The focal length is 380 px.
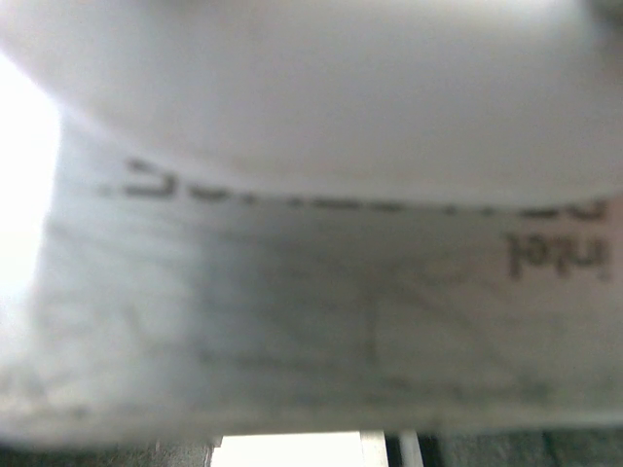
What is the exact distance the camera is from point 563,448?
0.096ft
